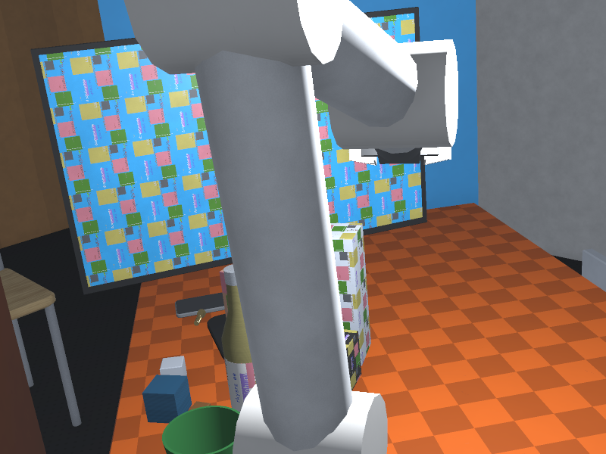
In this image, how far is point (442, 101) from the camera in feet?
1.829

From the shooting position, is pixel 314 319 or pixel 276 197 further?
pixel 314 319

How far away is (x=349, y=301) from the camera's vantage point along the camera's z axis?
99.4cm

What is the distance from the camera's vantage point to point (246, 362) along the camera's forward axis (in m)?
0.836

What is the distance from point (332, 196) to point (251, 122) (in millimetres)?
738

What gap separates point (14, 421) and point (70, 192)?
2.772 feet

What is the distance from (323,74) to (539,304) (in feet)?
2.757

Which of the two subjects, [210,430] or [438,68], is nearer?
[438,68]

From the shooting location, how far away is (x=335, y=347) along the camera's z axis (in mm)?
484

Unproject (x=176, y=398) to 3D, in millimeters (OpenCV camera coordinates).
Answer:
(-173, 234, 917)

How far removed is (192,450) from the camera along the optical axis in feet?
2.509

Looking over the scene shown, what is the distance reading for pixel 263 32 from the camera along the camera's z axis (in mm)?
365

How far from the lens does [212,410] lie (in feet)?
2.507

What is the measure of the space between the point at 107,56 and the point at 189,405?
1.679ft

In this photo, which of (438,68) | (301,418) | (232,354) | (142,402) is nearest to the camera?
(301,418)

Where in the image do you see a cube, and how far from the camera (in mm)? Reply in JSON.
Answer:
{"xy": [167, 398], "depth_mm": 916}

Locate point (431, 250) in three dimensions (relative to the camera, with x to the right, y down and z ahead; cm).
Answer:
(27.6, 5.1, 144.6)

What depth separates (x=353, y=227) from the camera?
1007mm
